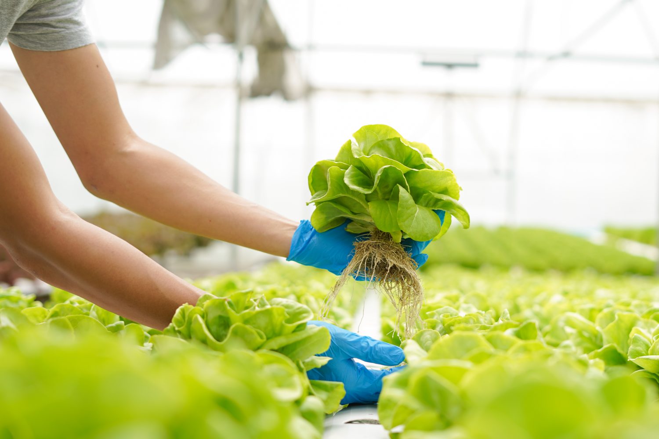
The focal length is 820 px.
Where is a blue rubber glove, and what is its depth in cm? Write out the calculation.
Position in the image: (340, 246)
Edge pixels: (291, 247), (431, 241)
Span in pixels = √((431 − 291)² + (247 − 241)²) = 140 px
True span ≈ 19.5 cm
Depth = focal length × true span / span in pixels = 820 × 19.5 / 140 = 114.2 cm
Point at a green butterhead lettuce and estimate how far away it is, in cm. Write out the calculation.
Position in the image: (385, 188)
Edge pixels: (308, 178), (458, 197)
Span in pixels = √((458 − 308)² + (197 − 178)²) = 151 px
True span ≈ 19.0 cm
Depth = focal length × true span / span in pixels = 820 × 19.0 / 151 = 103.2 cm
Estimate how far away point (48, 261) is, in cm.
98.3
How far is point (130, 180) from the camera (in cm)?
108.0
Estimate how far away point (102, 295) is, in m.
0.970
